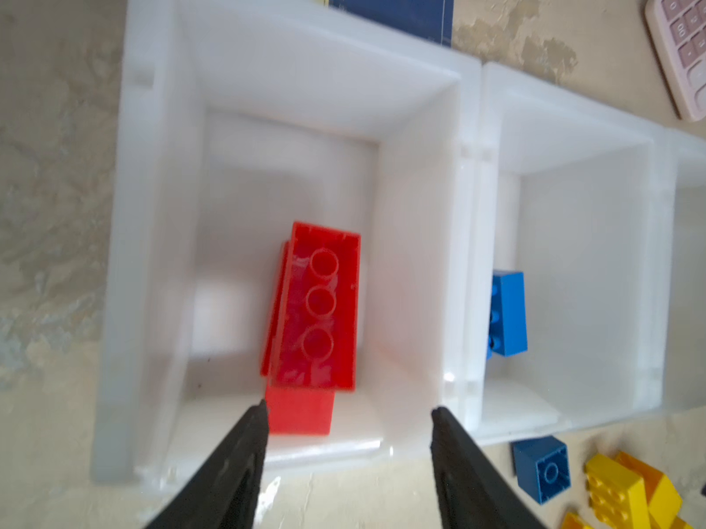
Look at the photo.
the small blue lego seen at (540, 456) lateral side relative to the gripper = Right
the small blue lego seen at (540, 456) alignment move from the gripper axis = 14.0cm right / 13.0cm down
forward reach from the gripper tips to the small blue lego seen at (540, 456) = 6.8cm
